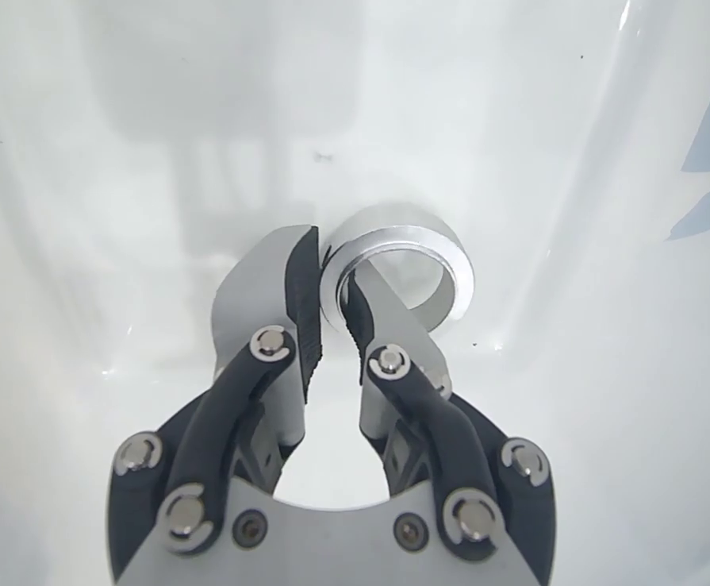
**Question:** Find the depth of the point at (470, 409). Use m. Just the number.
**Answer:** 0.089

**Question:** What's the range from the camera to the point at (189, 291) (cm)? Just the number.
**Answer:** 12.6

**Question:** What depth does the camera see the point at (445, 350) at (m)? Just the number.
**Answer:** 0.167

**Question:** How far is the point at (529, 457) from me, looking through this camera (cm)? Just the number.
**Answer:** 7.9

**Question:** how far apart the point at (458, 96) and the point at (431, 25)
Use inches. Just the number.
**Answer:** 0.8

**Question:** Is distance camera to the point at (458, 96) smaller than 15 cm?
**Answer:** yes

